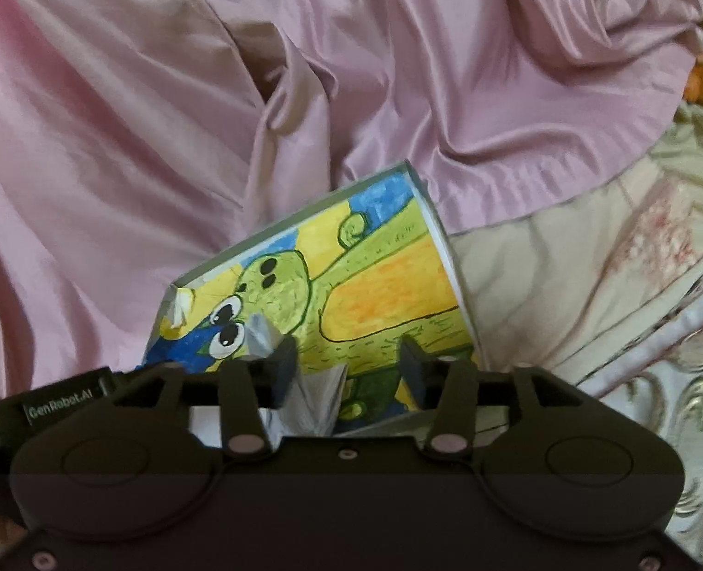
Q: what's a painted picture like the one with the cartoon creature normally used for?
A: it's normally used as decoration, like hanging on a wall.
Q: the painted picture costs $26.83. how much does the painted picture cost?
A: the painted picture costs $26.83.
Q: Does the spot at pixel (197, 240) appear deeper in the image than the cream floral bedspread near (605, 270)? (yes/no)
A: Yes.
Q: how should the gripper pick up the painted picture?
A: gently by its edges, without scraping the painted surface
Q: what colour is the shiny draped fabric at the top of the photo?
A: it's a soft pink.
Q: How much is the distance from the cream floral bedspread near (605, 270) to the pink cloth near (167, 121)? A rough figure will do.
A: 46 cm.
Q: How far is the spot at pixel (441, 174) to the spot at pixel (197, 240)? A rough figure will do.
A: 31 cm.
